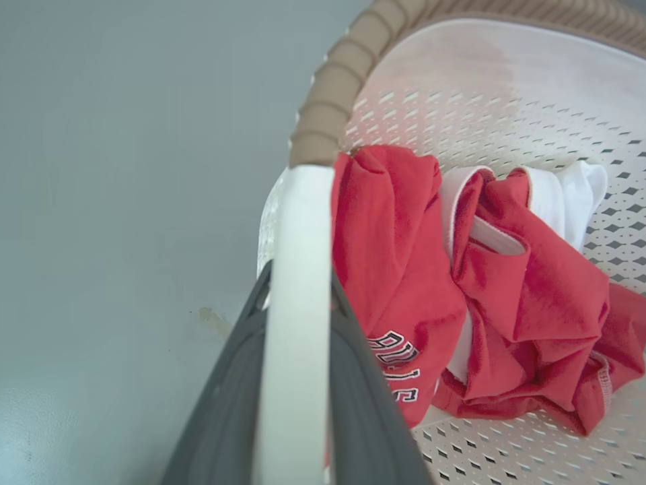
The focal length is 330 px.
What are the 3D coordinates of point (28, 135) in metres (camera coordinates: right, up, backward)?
(-0.162, 0.060, -0.164)

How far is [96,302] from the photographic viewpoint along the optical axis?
169 mm

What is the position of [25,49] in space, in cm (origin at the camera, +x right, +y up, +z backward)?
(-17.0, 11.2, -16.9)

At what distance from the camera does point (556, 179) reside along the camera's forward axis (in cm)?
20.4

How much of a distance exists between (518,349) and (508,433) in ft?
0.190

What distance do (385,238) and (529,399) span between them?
0.159 m

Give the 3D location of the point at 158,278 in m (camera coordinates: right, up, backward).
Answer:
(-0.096, -0.021, -0.182)

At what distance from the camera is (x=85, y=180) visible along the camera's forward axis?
0.558 ft

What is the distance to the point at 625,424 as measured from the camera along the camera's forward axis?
0.199m

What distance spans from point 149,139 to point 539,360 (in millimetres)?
268

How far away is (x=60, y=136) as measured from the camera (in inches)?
6.61

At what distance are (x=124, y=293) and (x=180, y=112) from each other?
11.3 cm

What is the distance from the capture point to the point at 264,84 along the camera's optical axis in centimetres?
21.9

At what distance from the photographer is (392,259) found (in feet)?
0.484

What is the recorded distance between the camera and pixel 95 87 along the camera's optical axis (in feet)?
0.578

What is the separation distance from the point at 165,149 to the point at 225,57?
2.88 inches

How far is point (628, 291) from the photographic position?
21.2 centimetres

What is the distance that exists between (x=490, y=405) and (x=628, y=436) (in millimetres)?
78
